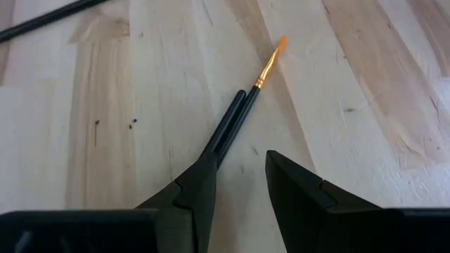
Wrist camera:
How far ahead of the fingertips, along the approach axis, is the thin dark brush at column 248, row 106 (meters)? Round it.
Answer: ~0.03 m
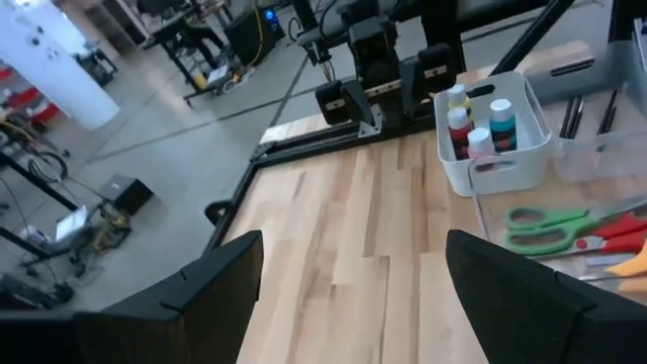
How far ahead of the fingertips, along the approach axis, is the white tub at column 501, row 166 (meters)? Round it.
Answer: ~0.32 m
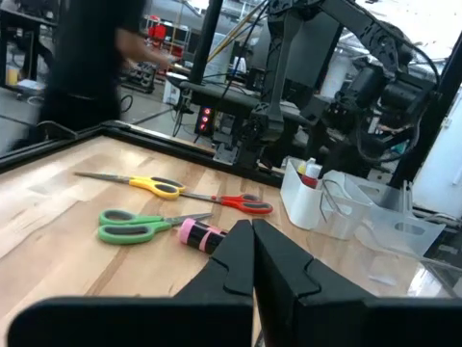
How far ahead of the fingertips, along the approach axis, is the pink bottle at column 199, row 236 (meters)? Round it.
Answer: ~0.26 m
